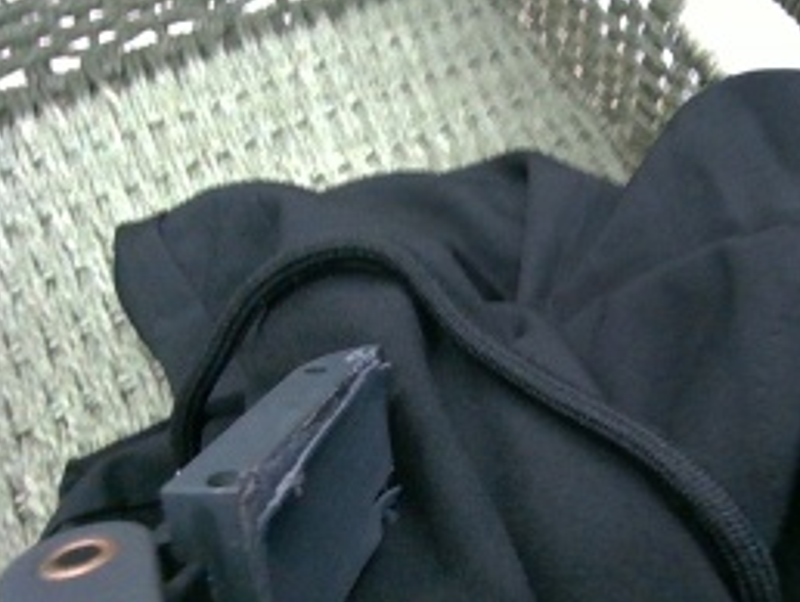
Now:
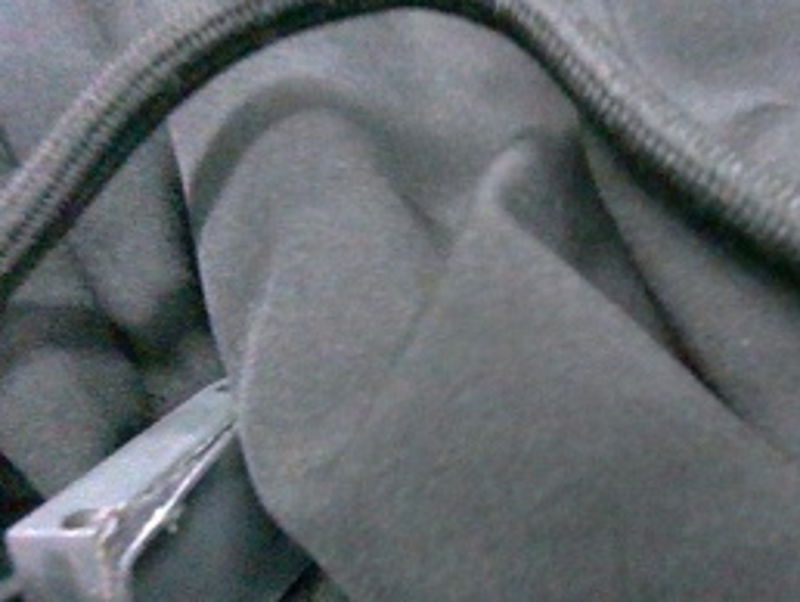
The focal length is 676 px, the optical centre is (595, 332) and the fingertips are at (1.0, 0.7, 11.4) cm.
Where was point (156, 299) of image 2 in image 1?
[319, 404]
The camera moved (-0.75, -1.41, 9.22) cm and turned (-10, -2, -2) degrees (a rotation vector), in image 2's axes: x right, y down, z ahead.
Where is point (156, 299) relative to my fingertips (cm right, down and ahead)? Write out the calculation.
In image 1: (319, 404)
Lens distortion: small
Without the rotation = (319, 404) rotated by (10, 2, 2) degrees = (346, 276)
Shift in x = 346 − 156 = 190 px
Pixels from centre = 346 − 595 = -249 px
Depth = (focal length × move right − pixels from centre × move ahead) / shift = (676 × (-0.75) − (-249) × 9.22) / 190 = (-507 − (-2295.78)) / 190 = 1788.78 / 190 = 9.4 cm
Right of the camera = (x − centre x) × depth / focal length = (156 − 595) × 9.4 / 676 = -6.1 cm
Down from the camera = (y − centre y) × depth / focal length = (299 − 332) × 9.4 / 676 = -0.5 cm
Offset = (right, down, depth) − fingertips = (-6.1, -0.5, 9.4) − (1.0, 0.7, 11.4) = (-7.1, -1.2, -2.0) cm
Is that point where the fingertips would close? no
